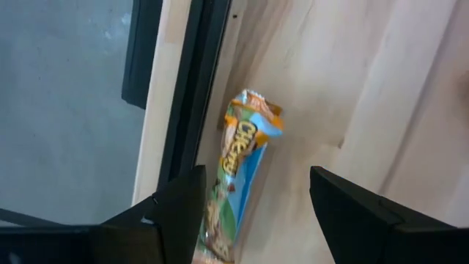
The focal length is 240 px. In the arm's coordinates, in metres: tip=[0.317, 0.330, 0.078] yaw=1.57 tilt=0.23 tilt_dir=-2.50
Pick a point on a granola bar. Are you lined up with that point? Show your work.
Granola bar: at (238, 169)
Going straight down, the gripper lands at: (262, 150)
Offset right in the image ≈ -0.014 m
Offset up in the image ≈ -0.009 m
Image right, in the arm's axes = (cos(yaw), sin(yaw)) = (cos(1.57), sin(1.57)) = (0.001, 1.000)
Image up, in the arm's axes = (-sin(yaw), cos(yaw)) = (-1.000, 0.001)
Move = offset right × image right + offset up × image up = -0.014 × (0.001, 1.000) + (-0.009) × (-1.000, 0.001) = (0.009, -0.014) m
New position = tip + move = (0.317, 0.330) + (0.009, -0.014) = (0.326, 0.316) m
Length of the move = √(0.009² + (-0.014)²) = 0.017 m
Lined up (within 0.02 m)? 0.017 < 0.02, so yes
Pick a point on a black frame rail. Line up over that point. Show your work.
Black frame rail: at (192, 87)
Going straight down, the gripper lands at: (262, 150)
Offset right in the image ≈ -0.041 m
Offset up in the image ≈ 0.041 m
Image right, in the arm's axes = (cos(yaw), sin(yaw)) = (cos(1.57), sin(1.57)) = (0.001, 1.000)
Image up, in the arm's axes = (-sin(yaw), cos(yaw)) = (-1.000, 0.001)
Move = offset right × image right + offset up × image up = -0.041 × (0.001, 1.000) + 0.041 × (-1.000, 0.001) = (-0.041, -0.041) m
New position = tip + move = (0.317, 0.330) + (-0.041, -0.041) = (0.276, 0.289) m
Length of the move = √((-0.041)² + (-0.041)²) = 0.058 m
Lined up before moving (within 0.02 m)? 0.058 ≥ 0.02, so no
